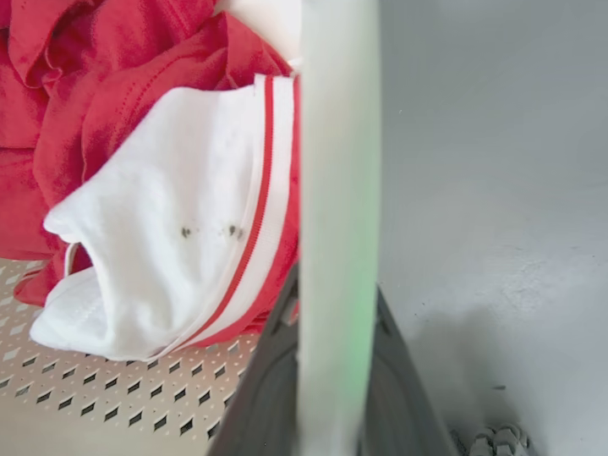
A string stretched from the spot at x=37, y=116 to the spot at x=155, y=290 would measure 11.6 cm.
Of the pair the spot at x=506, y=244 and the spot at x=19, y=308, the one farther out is the spot at x=506, y=244.
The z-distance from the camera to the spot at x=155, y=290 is 18.3 cm.
